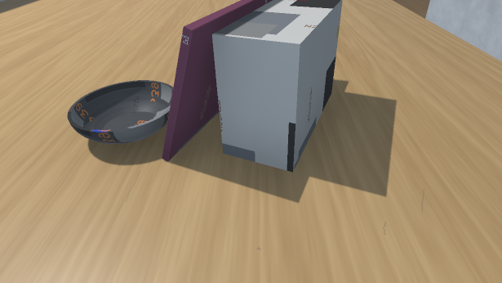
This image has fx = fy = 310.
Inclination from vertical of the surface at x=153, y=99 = 44°
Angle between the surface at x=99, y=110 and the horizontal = 47°
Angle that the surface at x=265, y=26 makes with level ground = 0°
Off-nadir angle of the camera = 54°
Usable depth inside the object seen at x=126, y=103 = 2 cm
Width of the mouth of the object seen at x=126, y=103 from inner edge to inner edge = 8 cm
